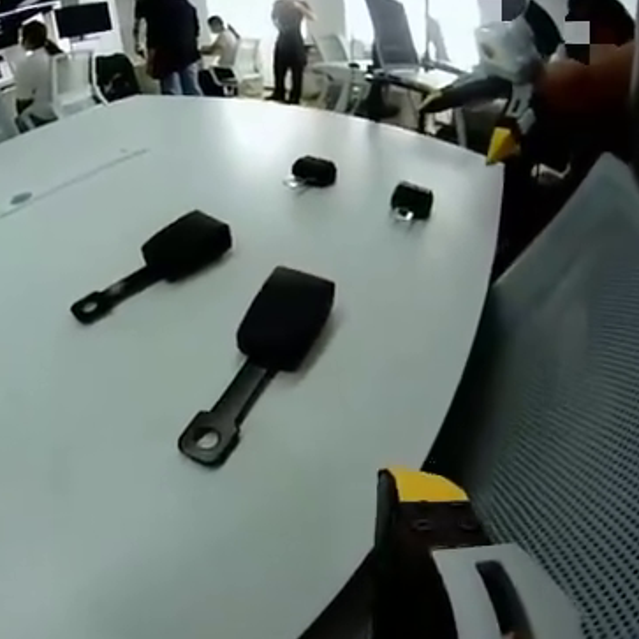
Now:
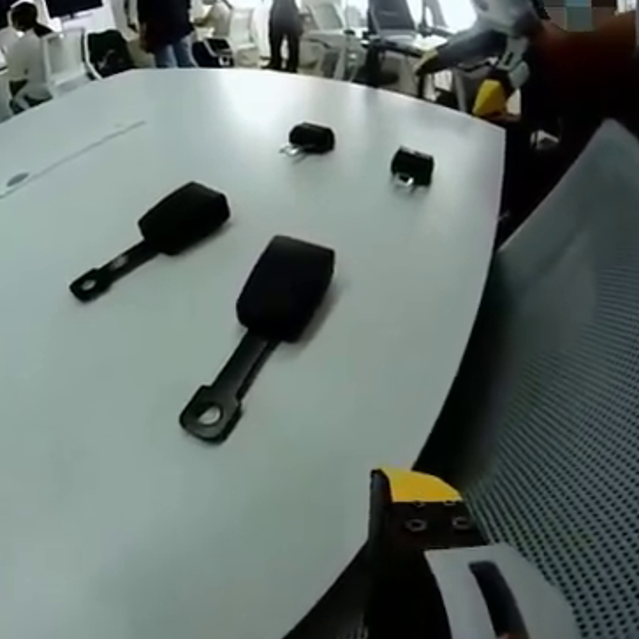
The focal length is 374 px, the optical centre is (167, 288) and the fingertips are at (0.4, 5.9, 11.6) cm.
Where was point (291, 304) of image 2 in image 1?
[290, 335]
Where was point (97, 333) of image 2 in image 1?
[97, 356]
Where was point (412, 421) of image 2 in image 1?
[408, 441]
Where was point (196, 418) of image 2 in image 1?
[194, 442]
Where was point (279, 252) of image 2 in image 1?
[280, 283]
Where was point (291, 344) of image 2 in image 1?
[290, 373]
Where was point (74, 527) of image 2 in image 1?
[67, 541]
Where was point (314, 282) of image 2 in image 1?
[313, 314]
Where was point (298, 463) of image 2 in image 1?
[294, 488]
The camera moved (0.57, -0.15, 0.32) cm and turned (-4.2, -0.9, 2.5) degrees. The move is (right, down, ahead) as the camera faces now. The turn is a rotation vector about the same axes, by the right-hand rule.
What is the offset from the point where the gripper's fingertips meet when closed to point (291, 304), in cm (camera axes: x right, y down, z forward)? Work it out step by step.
Same point in image 1: (290, 335)
Lens distortion: small
With the camera's turn undone = (290, 335) rotated by (4.2, 0.9, -2.5) degrees = (297, 302)
Shift in x = 297 - 291 = 6 px, too small to triangulate
Estimated depth: about 23.0 cm
Right of the camera: about 7.9 cm
Down from the camera: about 1.0 cm
Offset = (right, down, depth) - fingertips = (7.9, 1.0, 23.0) - (0.4, 5.9, 11.6) = (7.5, -4.9, 11.4) cm
Between the fingers? no
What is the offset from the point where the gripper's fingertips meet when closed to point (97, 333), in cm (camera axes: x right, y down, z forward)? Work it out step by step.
Same point in image 1: (97, 356)
Lens distortion: small
With the camera's turn undone = (97, 356) rotated by (4.2, 0.9, -2.5) degrees = (106, 331)
Shift in x = 106 - 97 = 9 px, too small to triangulate
Estimated depth: about 27.6 cm
Right of the camera: about -5.3 cm
Down from the camera: about 3.4 cm
Offset = (right, down, depth) - fingertips = (-5.3, 3.4, 27.6) - (0.4, 5.9, 11.6) = (-5.7, -2.5, 16.0) cm
Between the fingers? no
